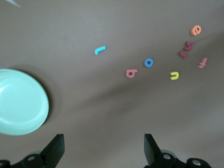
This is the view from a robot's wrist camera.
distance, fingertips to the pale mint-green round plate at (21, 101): 35.6cm
